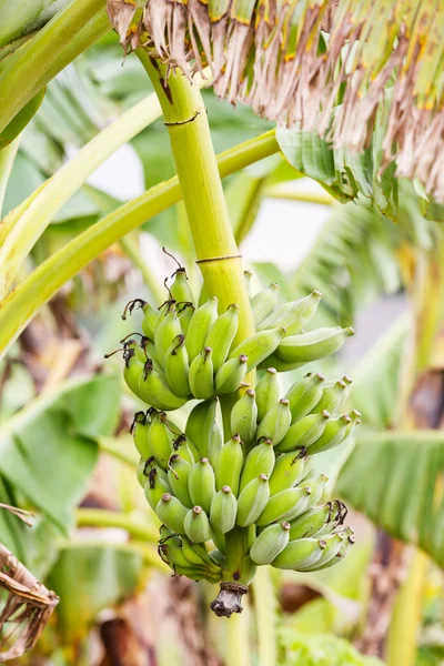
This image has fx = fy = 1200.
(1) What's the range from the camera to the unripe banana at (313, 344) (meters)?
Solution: 1.763 meters
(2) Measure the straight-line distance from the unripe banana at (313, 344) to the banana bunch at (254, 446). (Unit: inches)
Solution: 6.8 inches
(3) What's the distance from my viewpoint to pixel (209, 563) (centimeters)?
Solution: 172.3 centimeters
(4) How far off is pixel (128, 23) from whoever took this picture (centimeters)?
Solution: 160.2 centimeters
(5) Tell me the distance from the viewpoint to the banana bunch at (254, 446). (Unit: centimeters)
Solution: 173.7 centimeters
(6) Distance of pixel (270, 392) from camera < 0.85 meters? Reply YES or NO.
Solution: NO
